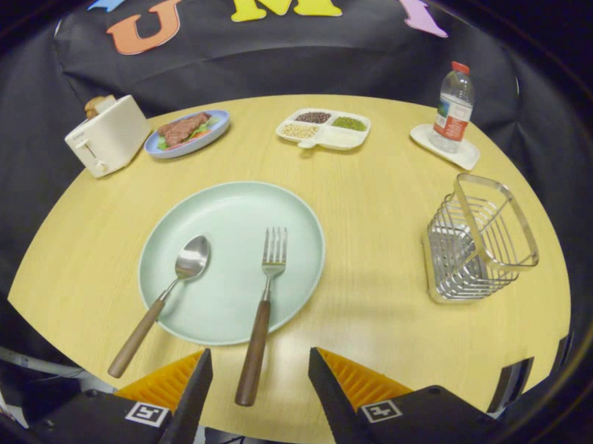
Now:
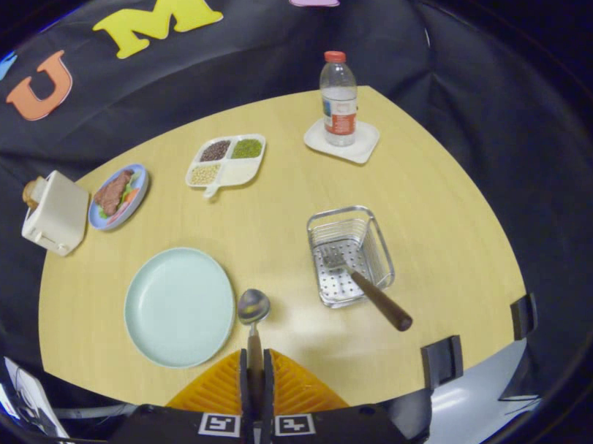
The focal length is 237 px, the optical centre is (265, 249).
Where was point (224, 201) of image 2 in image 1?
[318, 160]
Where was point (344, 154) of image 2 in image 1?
[449, 157]
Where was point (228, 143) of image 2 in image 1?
[328, 115]
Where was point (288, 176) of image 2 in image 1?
[392, 156]
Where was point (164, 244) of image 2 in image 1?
[230, 183]
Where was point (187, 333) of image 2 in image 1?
[225, 292]
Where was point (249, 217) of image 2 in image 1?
[348, 179]
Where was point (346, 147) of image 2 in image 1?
[450, 153]
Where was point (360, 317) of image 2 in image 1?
[458, 317]
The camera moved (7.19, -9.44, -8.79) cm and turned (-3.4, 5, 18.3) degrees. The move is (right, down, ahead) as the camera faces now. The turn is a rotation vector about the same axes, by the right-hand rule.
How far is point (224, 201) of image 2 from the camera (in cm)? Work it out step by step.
Match in image 1: (318, 160)
Lens distortion: too large to triangulate
Estimated depth ≈ 41.9 cm
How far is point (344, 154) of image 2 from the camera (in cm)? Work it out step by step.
Match in image 1: (449, 157)
Lens distortion: too large to triangulate
Estimated depth ≈ 39.1 cm
